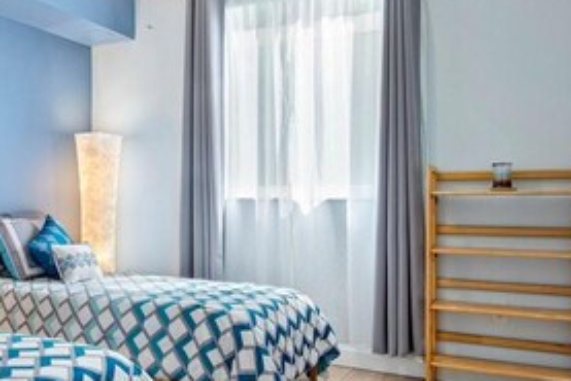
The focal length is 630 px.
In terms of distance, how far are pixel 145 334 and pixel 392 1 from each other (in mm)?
2486

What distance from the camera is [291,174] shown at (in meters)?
4.38

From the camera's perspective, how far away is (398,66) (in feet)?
13.1

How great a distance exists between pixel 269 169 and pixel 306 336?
4.31 feet

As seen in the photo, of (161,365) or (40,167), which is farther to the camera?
(40,167)

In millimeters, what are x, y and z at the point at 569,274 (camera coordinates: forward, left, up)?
(3842, -1500, -458)

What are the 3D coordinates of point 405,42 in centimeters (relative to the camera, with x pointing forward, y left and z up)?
(400, -68, 90)

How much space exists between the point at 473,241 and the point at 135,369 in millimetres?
2490

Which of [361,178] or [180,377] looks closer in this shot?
[180,377]

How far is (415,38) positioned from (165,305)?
7.27 ft

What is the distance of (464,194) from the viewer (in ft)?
12.3

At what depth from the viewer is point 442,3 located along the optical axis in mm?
4076

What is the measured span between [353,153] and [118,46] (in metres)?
2.16

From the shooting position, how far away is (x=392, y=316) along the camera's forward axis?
13.3 ft

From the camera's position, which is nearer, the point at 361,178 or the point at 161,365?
the point at 161,365

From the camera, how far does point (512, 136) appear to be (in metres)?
3.96

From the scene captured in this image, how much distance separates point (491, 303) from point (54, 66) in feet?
11.3

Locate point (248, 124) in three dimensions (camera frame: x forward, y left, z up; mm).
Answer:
(4546, 290, 477)

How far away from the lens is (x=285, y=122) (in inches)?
173

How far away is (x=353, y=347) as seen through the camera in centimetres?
429

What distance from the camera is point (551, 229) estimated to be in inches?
148
